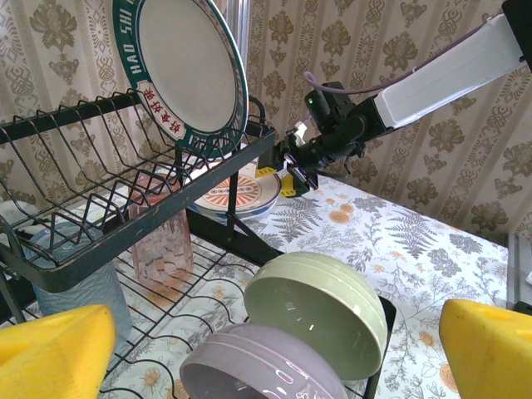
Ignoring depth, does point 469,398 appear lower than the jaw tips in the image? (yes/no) yes
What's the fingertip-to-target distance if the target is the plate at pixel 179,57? 0.334 m
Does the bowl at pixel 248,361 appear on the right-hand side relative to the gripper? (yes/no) no
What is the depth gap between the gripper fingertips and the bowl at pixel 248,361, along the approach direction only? 0.084 m
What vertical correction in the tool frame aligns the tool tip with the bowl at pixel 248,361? 0.127 m down
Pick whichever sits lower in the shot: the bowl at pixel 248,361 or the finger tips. the bowl at pixel 248,361
